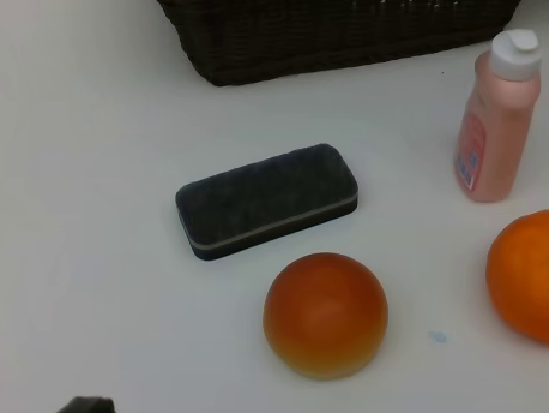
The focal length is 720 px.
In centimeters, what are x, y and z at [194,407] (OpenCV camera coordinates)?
(-3.9, 9.8, 35.4)

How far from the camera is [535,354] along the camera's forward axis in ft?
1.205

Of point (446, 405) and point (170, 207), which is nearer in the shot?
point (446, 405)

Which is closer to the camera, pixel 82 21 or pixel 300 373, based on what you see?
pixel 300 373

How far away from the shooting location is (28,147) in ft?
1.575

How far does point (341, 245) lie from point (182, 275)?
0.300 feet

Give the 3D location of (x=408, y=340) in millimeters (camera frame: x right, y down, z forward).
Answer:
(70, 70, 375)

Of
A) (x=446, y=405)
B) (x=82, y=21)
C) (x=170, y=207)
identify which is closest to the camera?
(x=446, y=405)

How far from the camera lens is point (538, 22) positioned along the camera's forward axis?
56.1cm

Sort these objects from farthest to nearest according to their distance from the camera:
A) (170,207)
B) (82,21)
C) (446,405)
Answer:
(82,21) → (170,207) → (446,405)

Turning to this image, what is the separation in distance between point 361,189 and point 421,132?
0.067m

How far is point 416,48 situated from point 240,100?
13.2 cm

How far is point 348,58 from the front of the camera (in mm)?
513

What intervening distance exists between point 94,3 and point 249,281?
0.298 meters

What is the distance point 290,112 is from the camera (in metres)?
0.498

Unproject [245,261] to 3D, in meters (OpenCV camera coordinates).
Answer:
(-0.017, 0.031, 0.414)

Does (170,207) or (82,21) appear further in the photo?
(82,21)

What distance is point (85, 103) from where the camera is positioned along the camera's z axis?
1.664ft

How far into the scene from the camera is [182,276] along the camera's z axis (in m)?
0.408

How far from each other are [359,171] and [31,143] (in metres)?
0.211

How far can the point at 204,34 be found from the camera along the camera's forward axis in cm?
45.7

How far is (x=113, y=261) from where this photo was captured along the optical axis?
0.417 meters

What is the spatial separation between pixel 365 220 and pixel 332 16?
13.8 centimetres
